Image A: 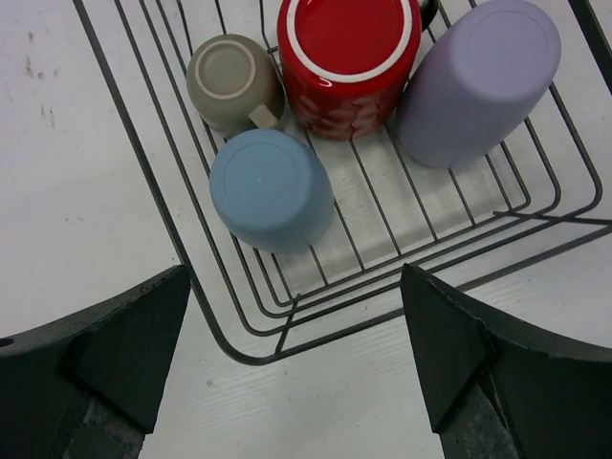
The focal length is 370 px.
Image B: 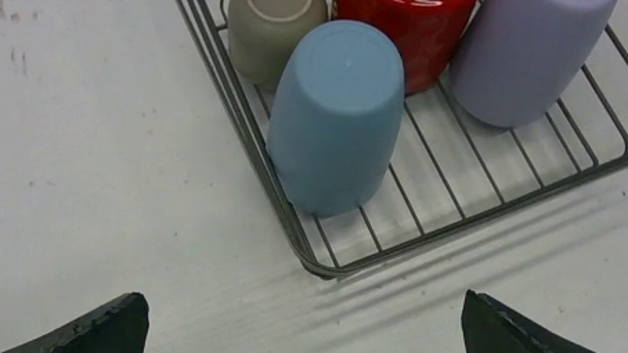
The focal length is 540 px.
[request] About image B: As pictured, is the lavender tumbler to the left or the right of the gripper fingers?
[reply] Right
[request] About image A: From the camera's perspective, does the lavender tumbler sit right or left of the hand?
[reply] Right
